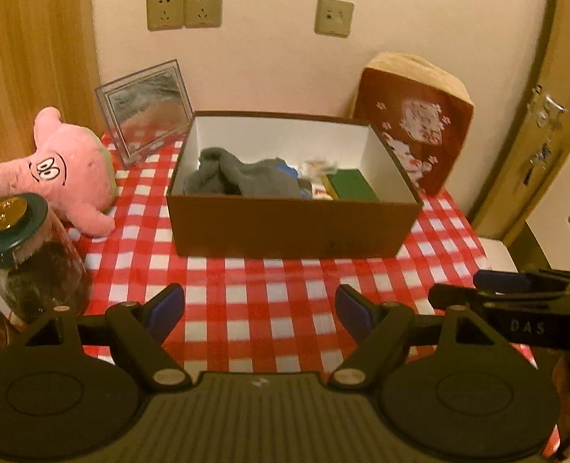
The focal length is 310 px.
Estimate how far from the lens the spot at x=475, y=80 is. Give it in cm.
71 cm
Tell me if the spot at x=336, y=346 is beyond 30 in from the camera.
Nope
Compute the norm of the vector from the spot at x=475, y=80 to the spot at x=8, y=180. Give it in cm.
109 cm
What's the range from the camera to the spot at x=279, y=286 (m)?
0.43 m
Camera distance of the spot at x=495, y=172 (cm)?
98 cm
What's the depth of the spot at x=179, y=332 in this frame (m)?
0.36 m
